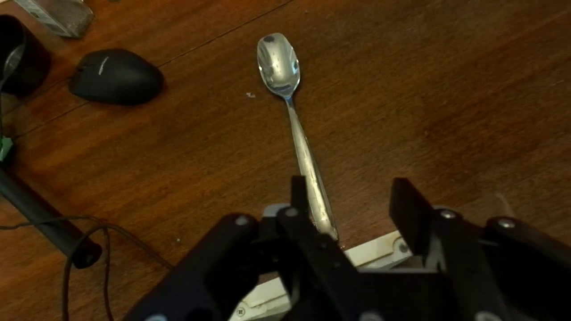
* **est. distance the silver spoon @ (308, 151) to the white door handle @ (374, 249):** 4.1 inches
* **the white door handle @ (374, 249) depth estimate:** 8.7 inches
* **the silver spoon @ (308, 151) depth estimate:** 11.4 inches
* **measured depth of point (450, 62):** 11.9 inches
* **point (88, 140) distance from viewpoint:** 13.9 inches
